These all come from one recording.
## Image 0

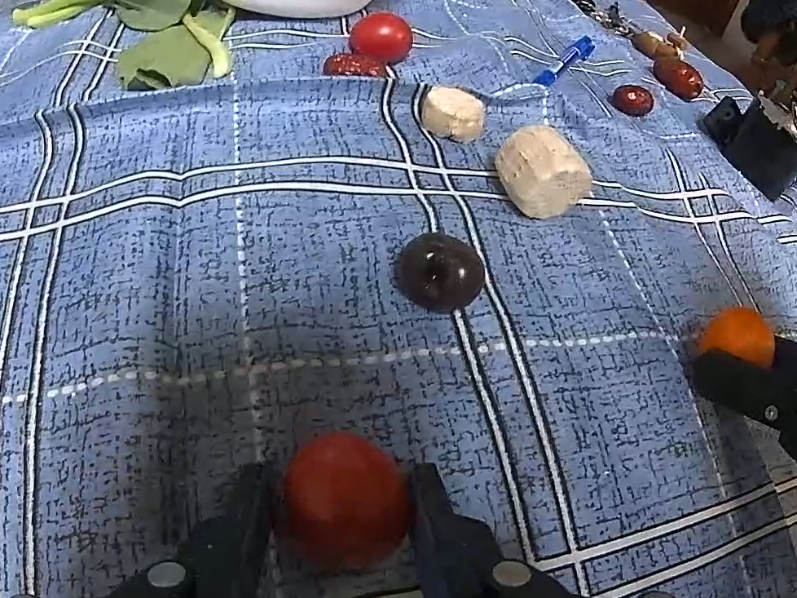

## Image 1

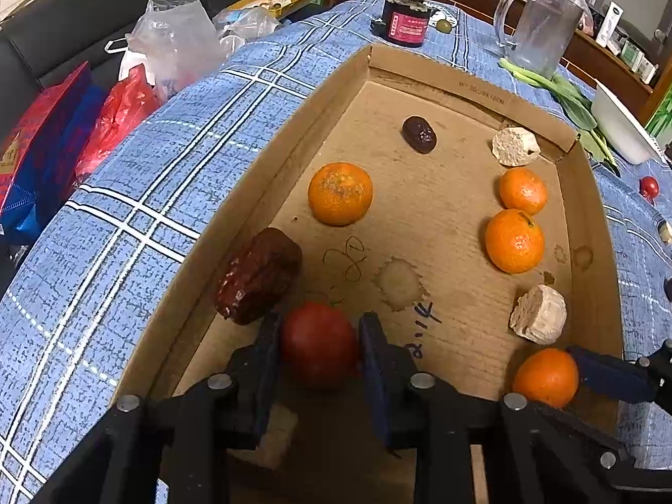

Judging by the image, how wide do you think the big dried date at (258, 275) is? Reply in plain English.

To grasp the big dried date at (258, 275), the gripper must open about 2.7 centimeters.

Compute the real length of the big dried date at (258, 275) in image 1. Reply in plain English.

Measured along its longest side, the big dried date at (258, 275) in image 1 is about 4.4 centimeters.

